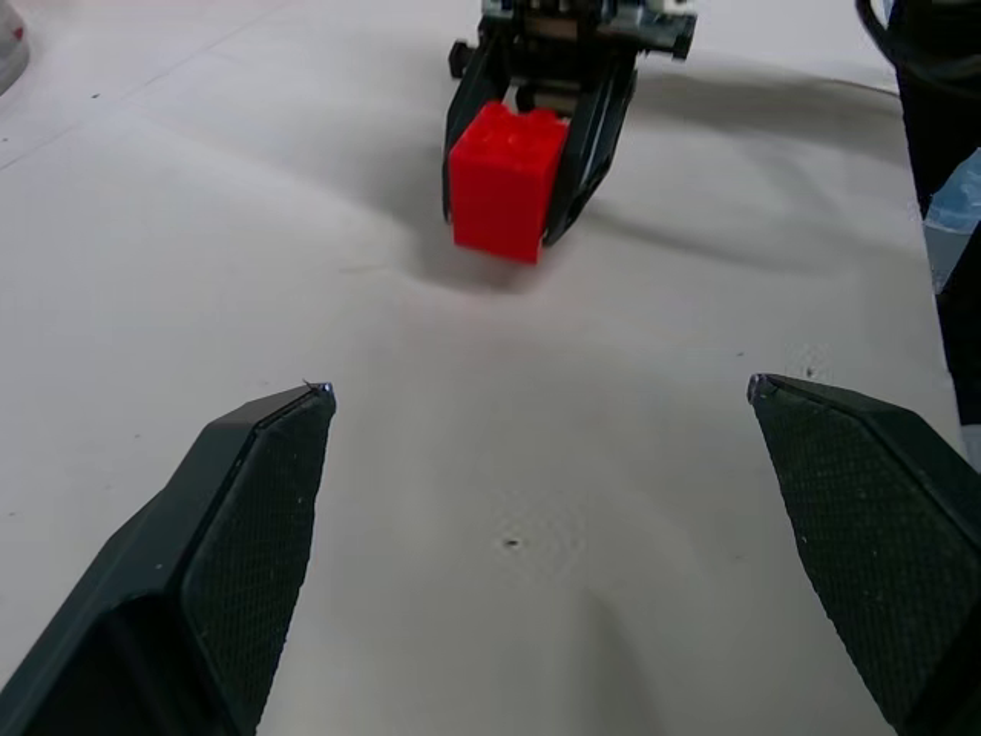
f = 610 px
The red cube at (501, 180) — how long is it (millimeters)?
46 millimeters
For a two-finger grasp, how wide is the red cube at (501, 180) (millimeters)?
32 millimeters
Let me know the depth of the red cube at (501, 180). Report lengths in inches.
7.2 inches
